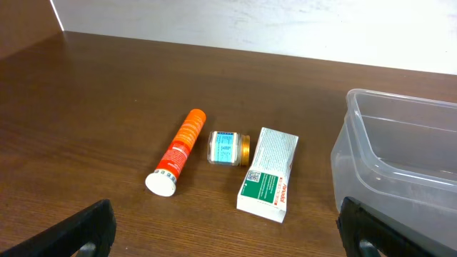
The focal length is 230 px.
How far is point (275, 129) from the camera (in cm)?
36.9
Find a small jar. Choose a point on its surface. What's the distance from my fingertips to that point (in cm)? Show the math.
Where the fingertips would meet: at (227, 210), depth ~ 9.5 cm
Small jar: at (227, 143), depth ~ 28.4 cm
Ahead = object depth - fingertip depth = 28.4 - 9.5 = 18.9 cm
Right of the fingertips ~ -0.1 cm
Down from the fingertips ~ -1.6 cm
Distance = sqrt(ahead**2 + right**2 + down**2) = sqrt(18.9**2 + (-0.1)**2 + (-1.6)**2) = 19.0 cm
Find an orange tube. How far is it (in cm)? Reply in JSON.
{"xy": [162, 178], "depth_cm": 25.2}
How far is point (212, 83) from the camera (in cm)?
46.4
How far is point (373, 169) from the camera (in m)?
0.19
